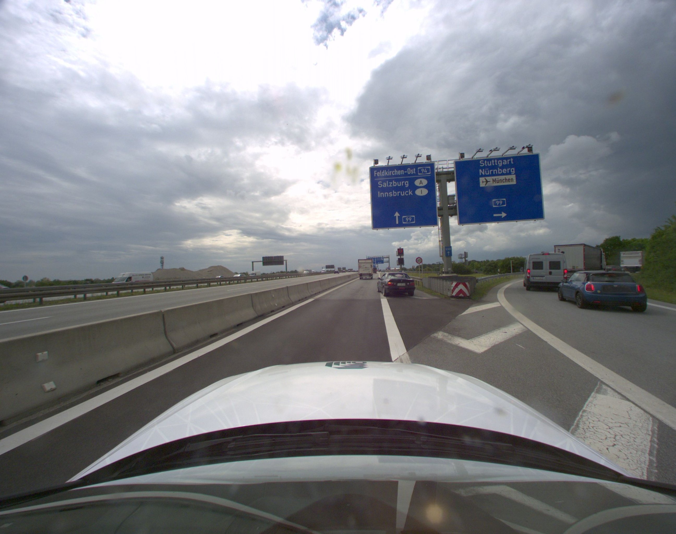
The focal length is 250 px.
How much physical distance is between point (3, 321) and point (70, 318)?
2.13 m

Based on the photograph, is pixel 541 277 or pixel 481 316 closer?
pixel 481 316

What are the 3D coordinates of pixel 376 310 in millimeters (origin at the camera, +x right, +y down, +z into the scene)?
(1223, 1628, 9223)

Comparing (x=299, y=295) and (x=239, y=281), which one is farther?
(x=239, y=281)

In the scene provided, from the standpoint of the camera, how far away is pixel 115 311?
10515mm

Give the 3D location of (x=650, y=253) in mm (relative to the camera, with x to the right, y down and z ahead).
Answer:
(26553, -1051, 21833)

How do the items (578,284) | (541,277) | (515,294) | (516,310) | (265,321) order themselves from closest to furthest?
1. (265,321)
2. (516,310)
3. (578,284)
4. (515,294)
5. (541,277)

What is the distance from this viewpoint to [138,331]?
4.29 metres

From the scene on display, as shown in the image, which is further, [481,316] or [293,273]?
[293,273]

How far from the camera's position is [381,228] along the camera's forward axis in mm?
22460

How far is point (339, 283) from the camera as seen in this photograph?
1059 inches

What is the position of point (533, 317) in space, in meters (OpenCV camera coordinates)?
(5.80, 1.56, 7.68)

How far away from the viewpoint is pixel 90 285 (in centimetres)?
1754

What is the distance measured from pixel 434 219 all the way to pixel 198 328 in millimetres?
20539

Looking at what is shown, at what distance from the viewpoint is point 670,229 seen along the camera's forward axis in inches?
797

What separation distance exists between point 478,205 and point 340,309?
59.6 feet

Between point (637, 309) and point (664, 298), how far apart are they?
5.52 m

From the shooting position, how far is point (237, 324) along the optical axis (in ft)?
23.0

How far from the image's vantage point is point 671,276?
17.9 m

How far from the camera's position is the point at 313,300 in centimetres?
1303

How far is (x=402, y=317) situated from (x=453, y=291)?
6.14 m

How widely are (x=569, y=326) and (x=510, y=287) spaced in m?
15.2

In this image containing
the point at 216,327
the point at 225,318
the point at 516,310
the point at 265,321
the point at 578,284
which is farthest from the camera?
the point at 578,284
